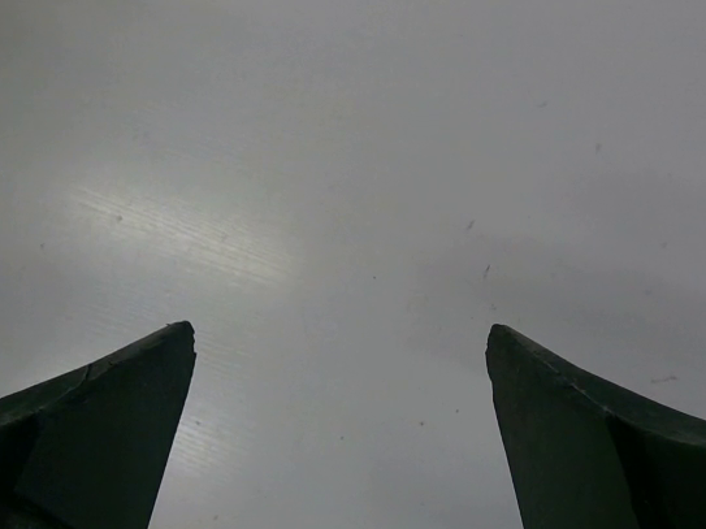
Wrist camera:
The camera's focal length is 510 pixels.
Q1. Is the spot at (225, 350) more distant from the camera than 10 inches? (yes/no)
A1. yes

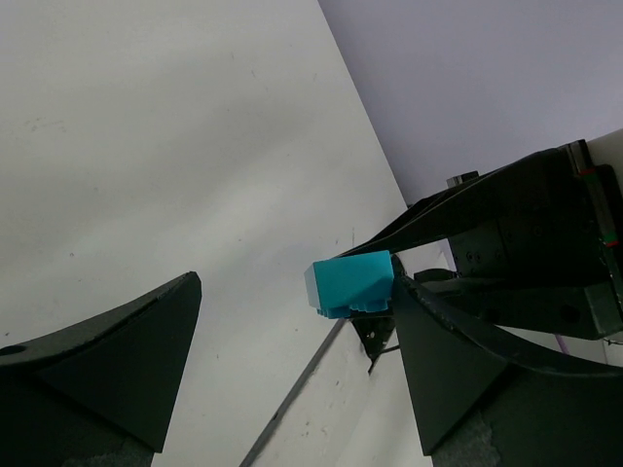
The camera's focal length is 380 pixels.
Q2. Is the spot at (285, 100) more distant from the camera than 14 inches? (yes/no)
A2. yes

